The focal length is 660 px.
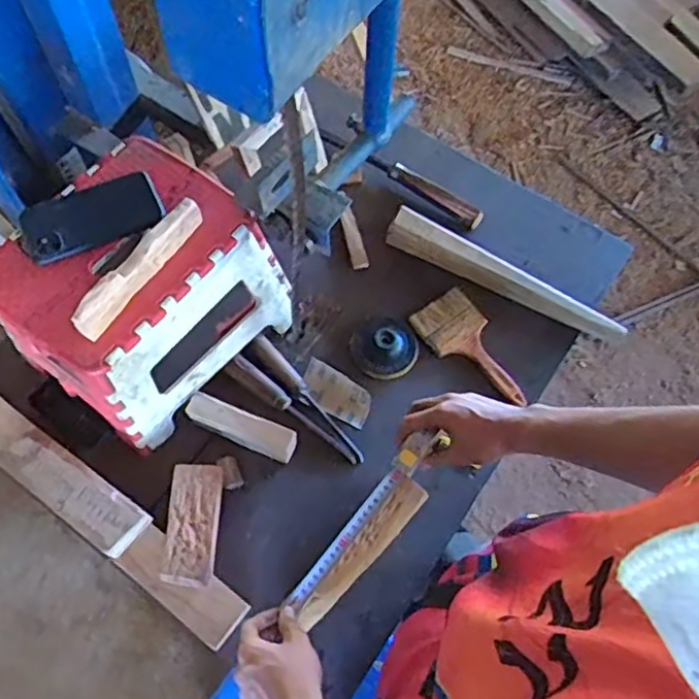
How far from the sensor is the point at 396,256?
3.158ft

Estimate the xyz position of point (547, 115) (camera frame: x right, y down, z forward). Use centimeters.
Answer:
(60.2, -70.9, 198.9)

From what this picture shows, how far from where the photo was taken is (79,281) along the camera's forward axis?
0.707 metres

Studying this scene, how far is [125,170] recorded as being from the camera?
2.530ft

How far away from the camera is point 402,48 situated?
212.1cm

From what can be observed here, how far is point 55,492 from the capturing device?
753 millimetres

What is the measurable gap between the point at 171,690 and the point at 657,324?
143.7 centimetres

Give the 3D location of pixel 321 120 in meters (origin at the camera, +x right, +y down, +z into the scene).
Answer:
(-0.045, -0.366, 1.046)

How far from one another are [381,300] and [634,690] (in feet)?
2.374

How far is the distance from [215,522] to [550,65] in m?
1.857

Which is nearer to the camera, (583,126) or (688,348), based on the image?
(688,348)

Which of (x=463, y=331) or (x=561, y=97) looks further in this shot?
(x=561, y=97)

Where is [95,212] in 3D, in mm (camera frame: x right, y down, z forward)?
(-287, -154, 741)

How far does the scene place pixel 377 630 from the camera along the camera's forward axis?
0.763 m

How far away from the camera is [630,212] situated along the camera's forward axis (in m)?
1.837

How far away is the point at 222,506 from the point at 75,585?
0.828 m

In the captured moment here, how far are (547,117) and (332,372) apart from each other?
1485mm

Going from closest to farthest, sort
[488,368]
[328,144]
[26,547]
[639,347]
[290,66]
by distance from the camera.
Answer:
[290,66], [488,368], [328,144], [26,547], [639,347]

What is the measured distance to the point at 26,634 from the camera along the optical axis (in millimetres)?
1379

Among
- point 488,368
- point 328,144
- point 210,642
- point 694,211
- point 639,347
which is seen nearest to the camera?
point 210,642

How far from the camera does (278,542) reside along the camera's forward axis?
0.783 metres

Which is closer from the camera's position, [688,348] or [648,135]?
[688,348]

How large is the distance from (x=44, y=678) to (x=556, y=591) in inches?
52.19
